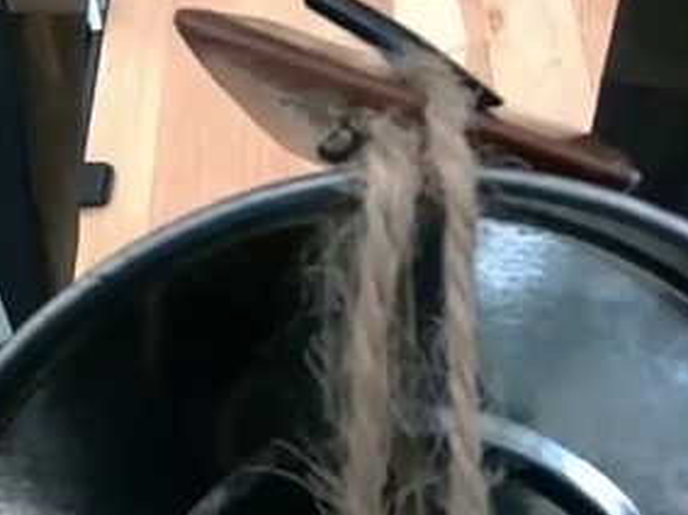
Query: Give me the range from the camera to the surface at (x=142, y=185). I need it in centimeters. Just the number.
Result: 40.9
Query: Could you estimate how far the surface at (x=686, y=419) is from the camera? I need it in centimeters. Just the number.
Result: 7.7
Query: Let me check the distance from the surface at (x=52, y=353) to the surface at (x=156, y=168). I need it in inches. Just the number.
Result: 14.0
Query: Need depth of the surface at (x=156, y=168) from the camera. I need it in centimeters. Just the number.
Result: 41.2
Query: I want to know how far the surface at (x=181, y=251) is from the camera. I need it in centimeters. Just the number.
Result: 6.9
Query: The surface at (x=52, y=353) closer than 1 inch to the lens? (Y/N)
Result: N
